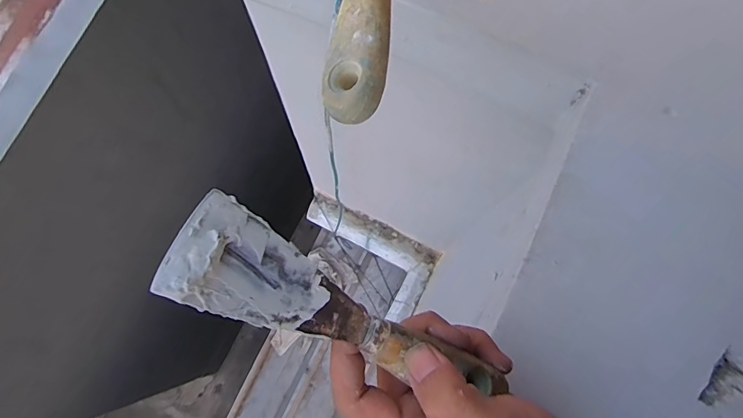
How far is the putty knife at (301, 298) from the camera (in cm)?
19.0
